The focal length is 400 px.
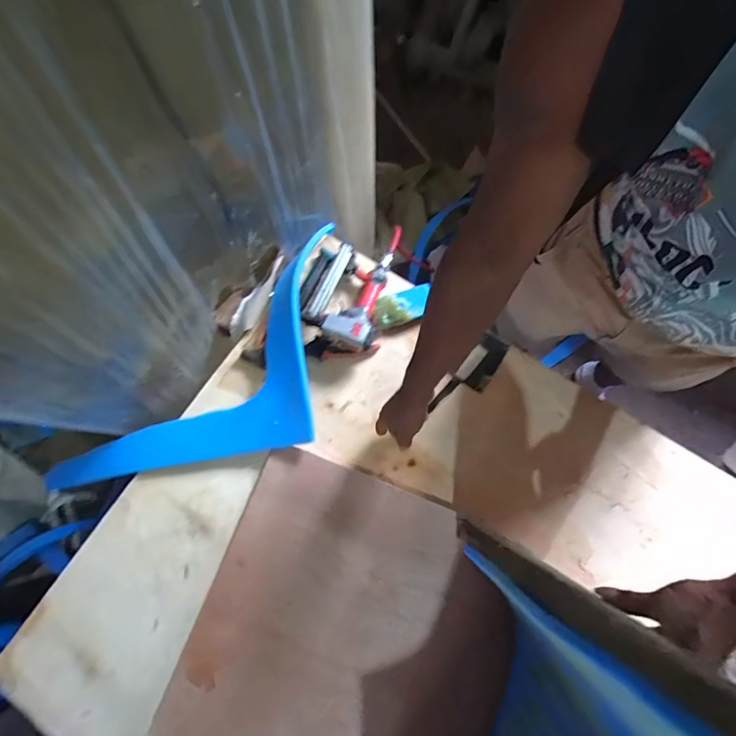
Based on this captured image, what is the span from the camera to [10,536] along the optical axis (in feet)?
3.342

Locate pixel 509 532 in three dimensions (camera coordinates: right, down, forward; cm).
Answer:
(24.4, 28.3, 68.4)

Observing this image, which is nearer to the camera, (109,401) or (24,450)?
(109,401)

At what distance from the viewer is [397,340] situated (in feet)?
2.546

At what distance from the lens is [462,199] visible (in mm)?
1339

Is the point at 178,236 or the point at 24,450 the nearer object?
the point at 178,236

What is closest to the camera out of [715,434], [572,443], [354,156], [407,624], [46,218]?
[46,218]

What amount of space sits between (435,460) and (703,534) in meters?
0.494

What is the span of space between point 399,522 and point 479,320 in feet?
1.325

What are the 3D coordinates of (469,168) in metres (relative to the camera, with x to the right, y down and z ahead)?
(0.368, -0.727, 1.446)

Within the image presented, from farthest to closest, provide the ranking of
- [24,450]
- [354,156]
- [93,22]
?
1. [24,450]
2. [354,156]
3. [93,22]

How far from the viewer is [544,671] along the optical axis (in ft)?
2.278

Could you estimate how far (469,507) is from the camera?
701 mm

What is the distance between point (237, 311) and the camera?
79.7 cm

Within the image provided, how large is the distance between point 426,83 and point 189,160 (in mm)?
846

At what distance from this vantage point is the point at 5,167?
360 mm

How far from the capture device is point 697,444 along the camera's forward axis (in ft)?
4.178

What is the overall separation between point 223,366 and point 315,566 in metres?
0.400

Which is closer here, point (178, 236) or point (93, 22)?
point (93, 22)

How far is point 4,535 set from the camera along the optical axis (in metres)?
1.032

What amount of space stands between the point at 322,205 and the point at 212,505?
0.631 meters

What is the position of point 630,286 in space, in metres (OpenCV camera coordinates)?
(0.290, -0.090, 0.439)

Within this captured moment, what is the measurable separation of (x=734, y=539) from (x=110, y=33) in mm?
1246
